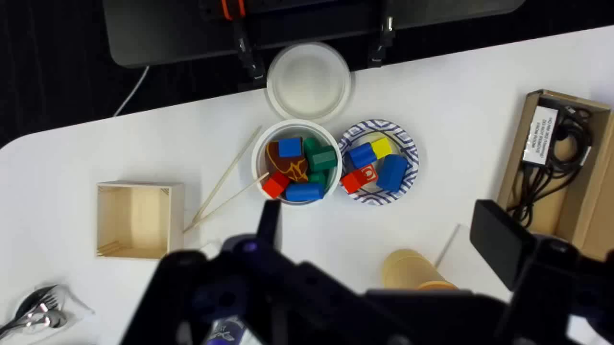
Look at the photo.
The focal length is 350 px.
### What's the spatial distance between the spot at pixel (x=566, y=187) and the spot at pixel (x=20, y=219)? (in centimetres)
approximately 104cm

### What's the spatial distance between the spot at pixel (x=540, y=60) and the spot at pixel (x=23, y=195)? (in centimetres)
approximately 101cm

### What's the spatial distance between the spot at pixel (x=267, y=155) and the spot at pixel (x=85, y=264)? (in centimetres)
approximately 43cm

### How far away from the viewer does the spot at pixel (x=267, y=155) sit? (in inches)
approximately 24in

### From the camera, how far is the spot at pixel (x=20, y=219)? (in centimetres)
approximately 69cm

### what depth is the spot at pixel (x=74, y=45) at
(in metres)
approximately 1.37m

